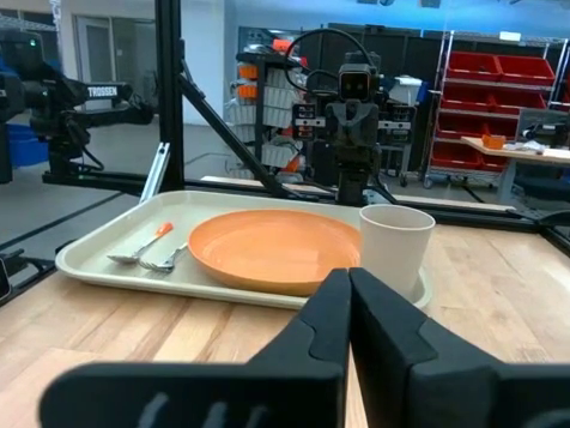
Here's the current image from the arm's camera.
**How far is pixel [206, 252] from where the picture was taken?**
The depth is 497 mm.

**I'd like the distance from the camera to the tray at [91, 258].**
Somewhere near 494 mm.

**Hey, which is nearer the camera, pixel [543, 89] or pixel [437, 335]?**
Pixel [437, 335], it seems.

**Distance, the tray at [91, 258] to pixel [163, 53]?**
It comes to 372 mm.

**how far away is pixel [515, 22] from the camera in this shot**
It's about 3451 mm away.

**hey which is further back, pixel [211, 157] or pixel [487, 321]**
Probably pixel [211, 157].

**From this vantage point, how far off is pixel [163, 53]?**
I'd estimate 668 mm.

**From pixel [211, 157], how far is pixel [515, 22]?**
I'd say 3106 mm.

